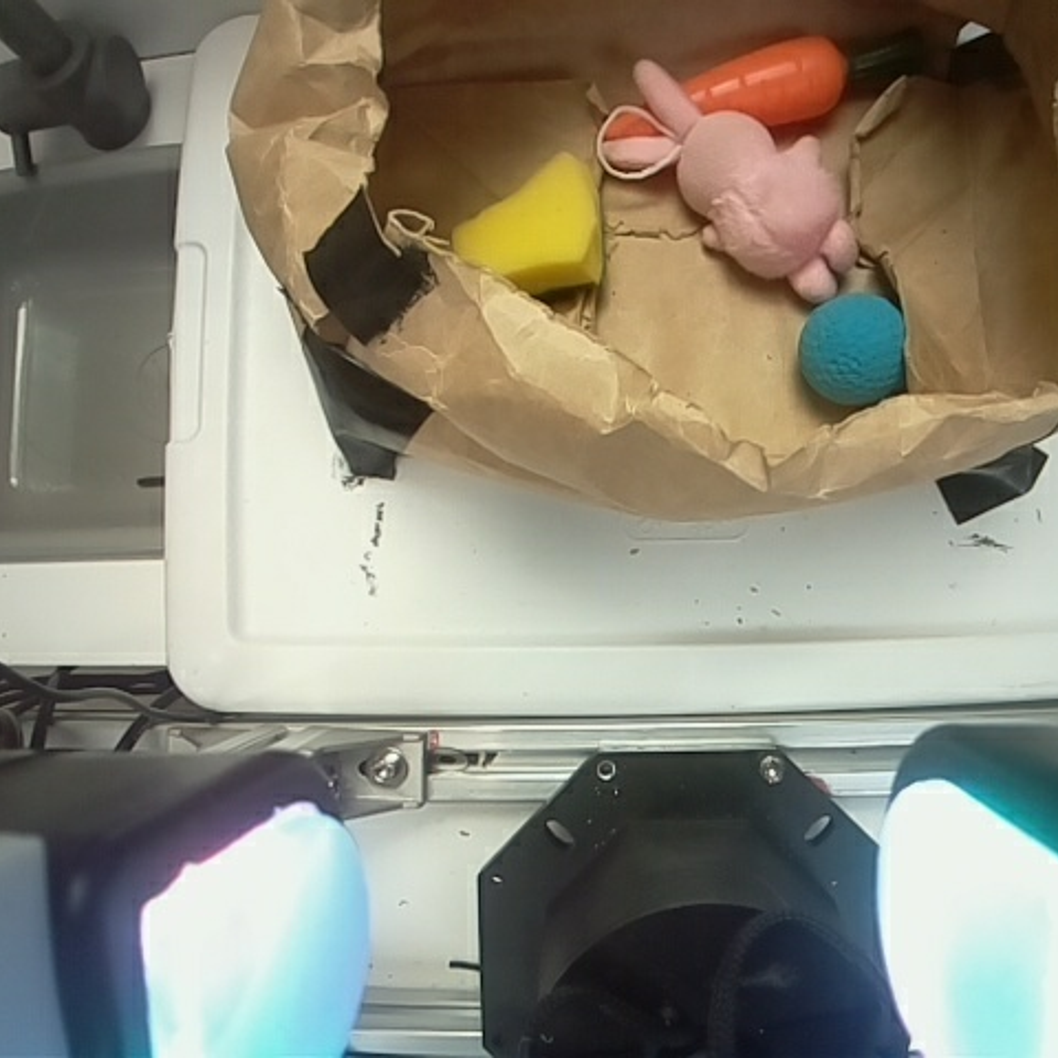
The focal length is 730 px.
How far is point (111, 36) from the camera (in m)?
0.28
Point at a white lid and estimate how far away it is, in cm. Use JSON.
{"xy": [671, 607], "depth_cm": 27.0}
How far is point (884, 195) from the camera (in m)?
0.27
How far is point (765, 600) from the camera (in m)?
0.27
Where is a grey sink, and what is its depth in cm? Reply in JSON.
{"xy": [42, 375], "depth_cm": 31.8}
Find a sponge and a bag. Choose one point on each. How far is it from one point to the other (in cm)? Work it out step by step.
Sponge: at (532, 228), depth ~ 24.8 cm
Bag: at (649, 430), depth ~ 15.7 cm
Gap across the image ~ 9.0 cm
Depth gap = 24.8 - 15.7 = 9.1 cm
Distance = sqrt(gap across the image**2 + depth gap**2) = sqrt(9.0**2 + 9.1**2) = 12.8 cm
